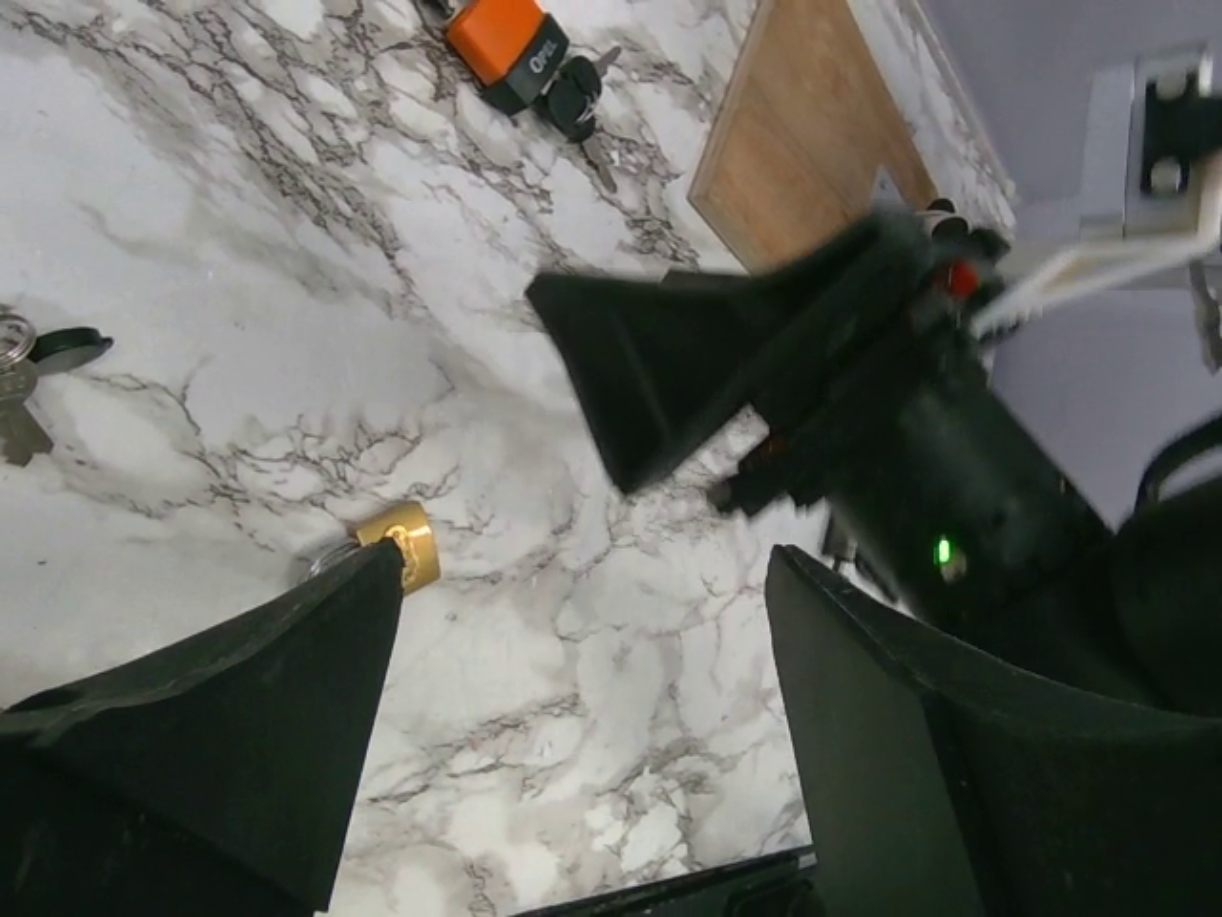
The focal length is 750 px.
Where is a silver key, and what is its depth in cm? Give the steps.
Location: (23, 438)
Edges: (10, 368), (30, 461)
Apparent size = √((30 − 10)² + (461 − 368)²) = 95 px
Real size ≈ 2.9 cm
Distance from the camera = focal length × real size ÷ apparent size = 750 × 2.9 ÷ 95 = 22.9 cm
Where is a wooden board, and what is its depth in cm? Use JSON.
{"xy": [808, 125], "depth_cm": 50.7}
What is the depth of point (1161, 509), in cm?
17.1
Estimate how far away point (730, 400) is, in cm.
19.8
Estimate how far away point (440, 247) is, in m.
0.322
